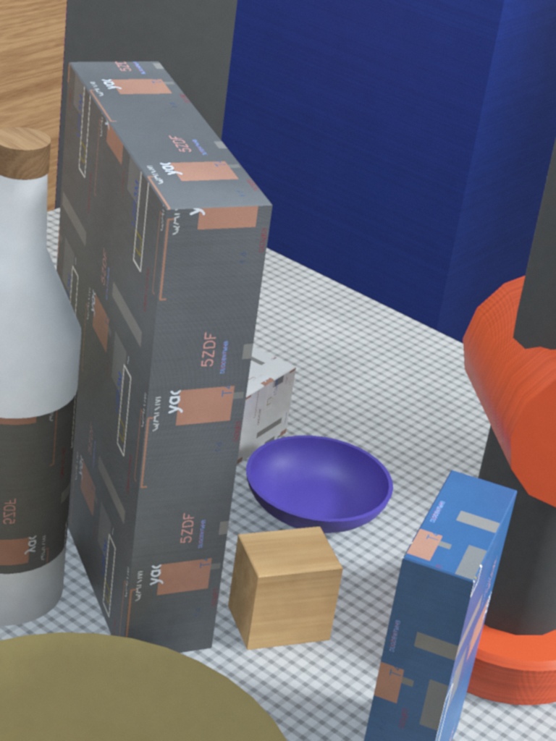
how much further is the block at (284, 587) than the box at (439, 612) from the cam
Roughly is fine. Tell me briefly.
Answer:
The block at (284, 587) sits 160 millimetres further back.
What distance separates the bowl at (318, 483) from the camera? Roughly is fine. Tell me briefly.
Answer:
Around 1098 millimetres.
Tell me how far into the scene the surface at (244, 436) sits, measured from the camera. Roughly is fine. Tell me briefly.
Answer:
1103 millimetres.
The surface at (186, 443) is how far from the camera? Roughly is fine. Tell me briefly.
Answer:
Its depth is about 849 millimetres.
